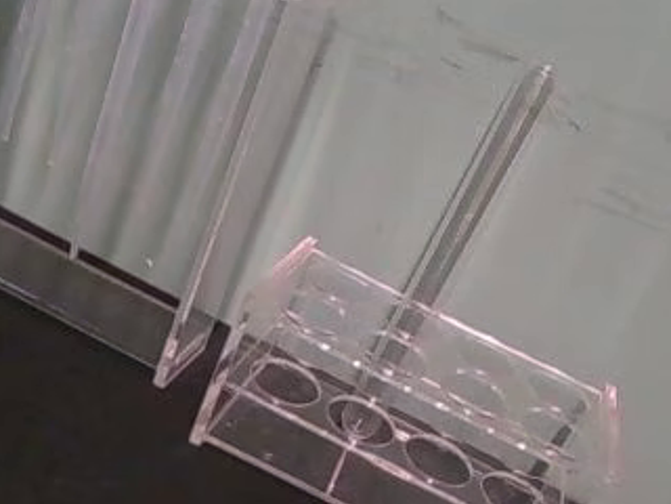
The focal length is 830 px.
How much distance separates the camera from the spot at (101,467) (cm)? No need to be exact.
31 centimetres
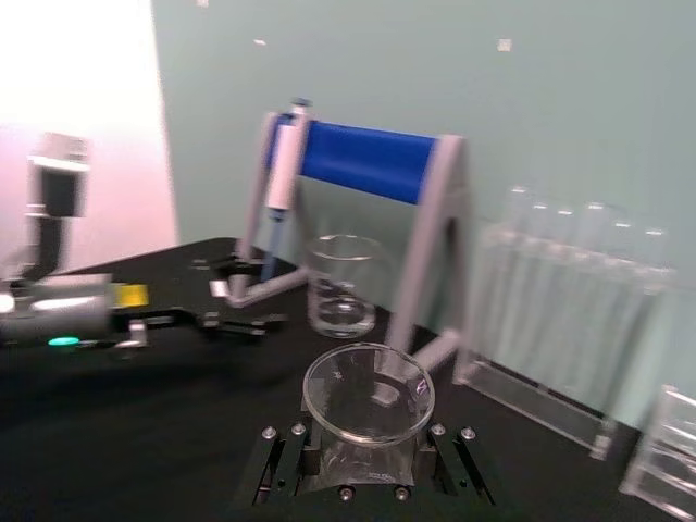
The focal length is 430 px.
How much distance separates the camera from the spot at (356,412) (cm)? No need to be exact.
18 centimetres
